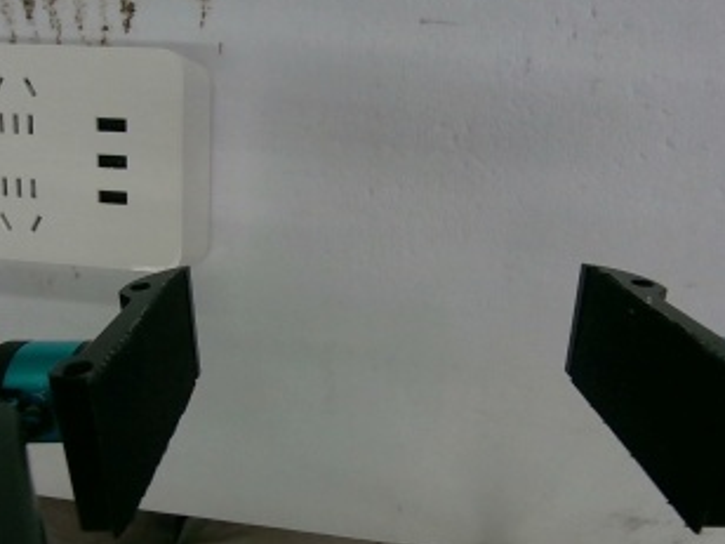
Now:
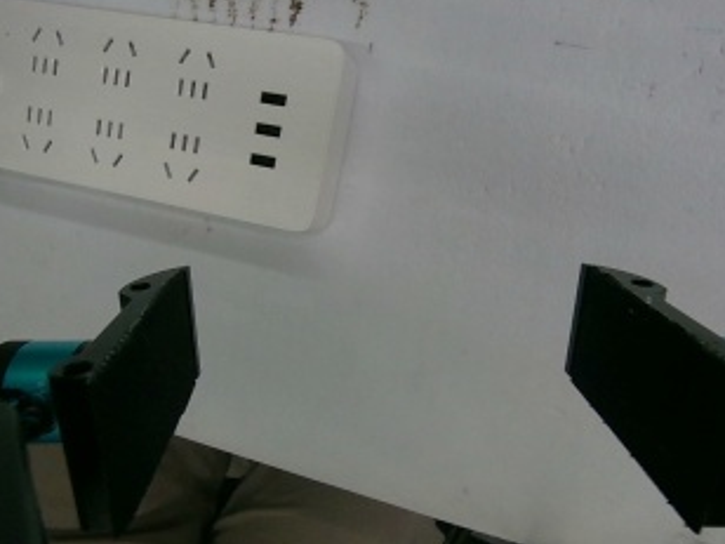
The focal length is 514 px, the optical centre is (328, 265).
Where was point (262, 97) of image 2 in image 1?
[98, 124]
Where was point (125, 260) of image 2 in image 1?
out of view
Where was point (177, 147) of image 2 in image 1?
[11, 193]
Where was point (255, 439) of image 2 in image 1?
[171, 493]
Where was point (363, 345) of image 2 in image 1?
[269, 376]
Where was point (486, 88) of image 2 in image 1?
[354, 80]
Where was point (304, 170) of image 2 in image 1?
[162, 202]
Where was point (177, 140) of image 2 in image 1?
[10, 185]
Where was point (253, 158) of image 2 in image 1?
[101, 196]
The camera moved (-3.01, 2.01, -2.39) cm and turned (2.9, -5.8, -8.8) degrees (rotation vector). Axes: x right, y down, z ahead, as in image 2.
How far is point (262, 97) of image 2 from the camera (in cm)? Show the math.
Same point in image 1: (98, 124)
Lens distortion: small
With the camera's turn undone = (98, 124) rotated by (-2.9, 5.8, 8.8) degrees = (181, 128)
Shift in x = 181 − 262 = -81 px
Pixels from centre = 181 − 328 = -147 px
Depth = (focal length × move right − pixels from centre × move ahead) / shift = (514 × (-3.01) − (-147) × (-2.39)) / (-81) = (-1547.14 − 351.33) / (-81) = -1898.47 / (-81) = 23.4 cm
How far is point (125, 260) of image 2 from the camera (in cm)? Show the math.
Same point in image 1: out of view, so can't triangulate
Estimated depth ≈ 28.9 cm
